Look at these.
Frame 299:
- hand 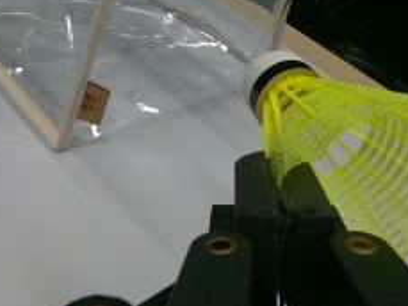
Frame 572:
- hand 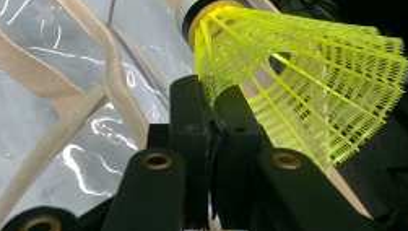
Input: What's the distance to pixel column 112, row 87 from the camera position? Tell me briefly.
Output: About 15.3 cm.
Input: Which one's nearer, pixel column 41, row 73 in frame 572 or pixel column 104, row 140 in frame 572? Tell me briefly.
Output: Closer: pixel column 41, row 73 in frame 572
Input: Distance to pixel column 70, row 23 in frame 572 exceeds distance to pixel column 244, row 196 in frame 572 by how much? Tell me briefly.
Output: 29.6 cm behind.
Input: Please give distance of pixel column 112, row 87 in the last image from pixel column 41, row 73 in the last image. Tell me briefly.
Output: Just about 5.9 cm.
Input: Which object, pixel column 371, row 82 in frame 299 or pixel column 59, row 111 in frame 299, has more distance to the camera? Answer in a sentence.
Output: That's pixel column 371, row 82 in frame 299.
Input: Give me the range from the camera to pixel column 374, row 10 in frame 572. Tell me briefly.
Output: Around 161.8 cm.
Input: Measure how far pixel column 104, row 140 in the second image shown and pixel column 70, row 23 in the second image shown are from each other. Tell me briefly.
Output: Looks like 14.3 cm.
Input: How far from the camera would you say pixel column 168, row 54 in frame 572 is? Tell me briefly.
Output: Maybe 42.6 cm.
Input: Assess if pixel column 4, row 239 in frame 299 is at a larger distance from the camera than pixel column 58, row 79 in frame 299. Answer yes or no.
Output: No
